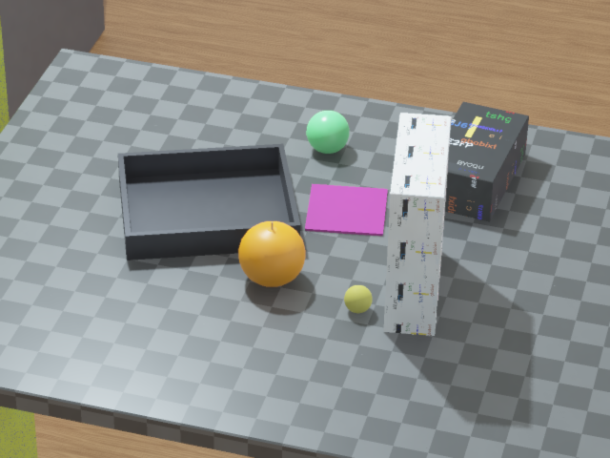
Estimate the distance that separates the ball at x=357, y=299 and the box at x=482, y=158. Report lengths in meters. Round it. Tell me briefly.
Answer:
Roughly 0.3 metres in a straight line.
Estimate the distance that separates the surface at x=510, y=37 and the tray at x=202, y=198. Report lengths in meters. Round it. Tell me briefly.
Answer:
Roughly 2.1 metres in a straight line.
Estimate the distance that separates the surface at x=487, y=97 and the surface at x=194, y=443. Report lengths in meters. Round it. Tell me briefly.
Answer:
Roughly 2.2 metres in a straight line.
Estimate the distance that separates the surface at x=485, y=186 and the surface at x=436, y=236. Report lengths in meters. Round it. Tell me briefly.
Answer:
Roughly 0.3 metres in a straight line.
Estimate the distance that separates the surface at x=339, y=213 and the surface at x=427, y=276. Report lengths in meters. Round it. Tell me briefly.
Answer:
Roughly 0.3 metres in a straight line.
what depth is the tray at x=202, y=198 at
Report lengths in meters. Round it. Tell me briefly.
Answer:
Around 2.6 metres.
